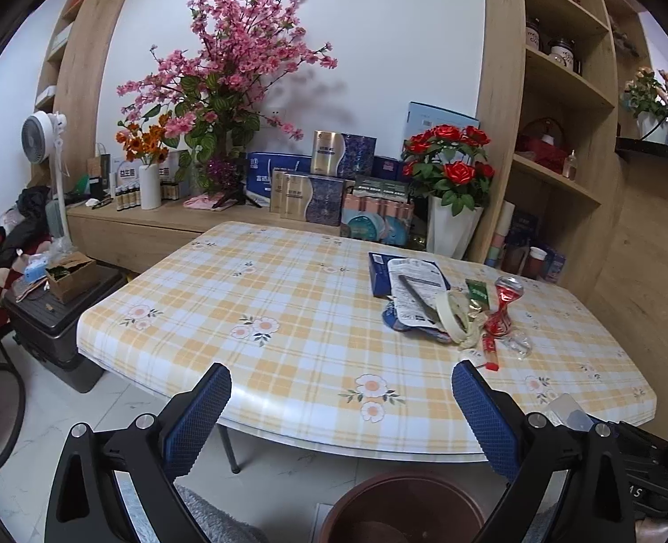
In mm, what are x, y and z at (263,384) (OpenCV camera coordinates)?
(-81, 128, 287)

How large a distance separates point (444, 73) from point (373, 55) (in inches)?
11.54

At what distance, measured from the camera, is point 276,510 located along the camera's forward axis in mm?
475

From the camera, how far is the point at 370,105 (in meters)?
0.943

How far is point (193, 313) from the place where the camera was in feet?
1.254

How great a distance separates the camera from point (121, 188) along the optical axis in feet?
3.070

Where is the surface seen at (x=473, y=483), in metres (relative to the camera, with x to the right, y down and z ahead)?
(0.419, 0.630, 0.555)

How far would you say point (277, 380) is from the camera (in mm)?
296

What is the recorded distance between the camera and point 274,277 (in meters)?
0.518

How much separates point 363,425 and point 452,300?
9.58 inches

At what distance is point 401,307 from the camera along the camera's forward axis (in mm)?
401

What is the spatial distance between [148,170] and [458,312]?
1208 mm

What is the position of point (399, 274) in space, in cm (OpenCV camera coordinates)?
(11.2, 0.5, 46.6)

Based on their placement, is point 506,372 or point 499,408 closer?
point 499,408

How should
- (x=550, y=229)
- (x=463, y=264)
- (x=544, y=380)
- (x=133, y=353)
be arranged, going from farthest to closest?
(x=550, y=229) > (x=463, y=264) > (x=544, y=380) > (x=133, y=353)

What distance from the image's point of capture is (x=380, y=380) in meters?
0.318

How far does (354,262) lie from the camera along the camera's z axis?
63.2 cm

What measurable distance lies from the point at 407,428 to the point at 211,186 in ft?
3.644

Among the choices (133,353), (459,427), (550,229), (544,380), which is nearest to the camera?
(459,427)

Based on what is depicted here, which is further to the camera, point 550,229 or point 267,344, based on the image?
point 550,229

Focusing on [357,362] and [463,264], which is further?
[463,264]

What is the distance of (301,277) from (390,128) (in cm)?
77.8

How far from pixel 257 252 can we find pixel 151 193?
0.769 meters
